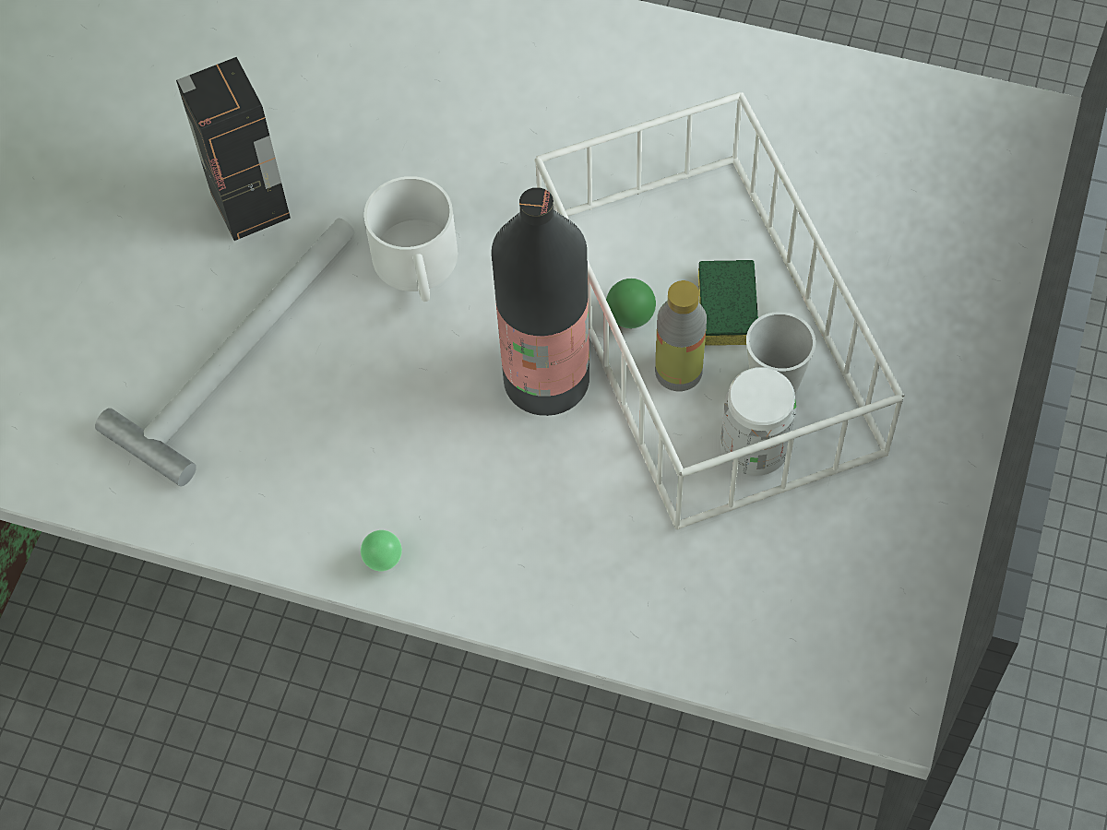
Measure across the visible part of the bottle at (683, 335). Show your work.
Physical size ≈ 4.7 cm
Edge pixels: (657, 334), (705, 336)
Apparent size = √((705 - 657)² + (336 - 334)²) = 48 px
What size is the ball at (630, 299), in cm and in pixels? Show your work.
Physical size ≈ 5.0 cm
Edge pixels: (621, 280), (643, 324)
Apparent size = √((643 - 621)² + (324 - 280)²) = 49 px
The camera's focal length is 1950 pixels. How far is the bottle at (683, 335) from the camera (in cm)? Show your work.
Depth = focal length · physical size / apparent size = 1950 · 4.7 / 48 = 190.9 cm
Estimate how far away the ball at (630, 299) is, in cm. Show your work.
Depth = focal length · physical size / apparent size = 1950 · 5.0 / 49 = 199.0 cm
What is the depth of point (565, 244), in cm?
175.3
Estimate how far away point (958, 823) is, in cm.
256.3
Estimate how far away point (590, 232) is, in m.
2.075
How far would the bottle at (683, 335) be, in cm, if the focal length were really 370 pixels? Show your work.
Depth = focal length · physical size / apparent size = 370 · 4.7 / 48 = 36.2 cm
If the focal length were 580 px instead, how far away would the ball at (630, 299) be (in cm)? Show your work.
Depth = focal length · physical size / apparent size = 580 · 5.0 / 49 = 59.2 cm
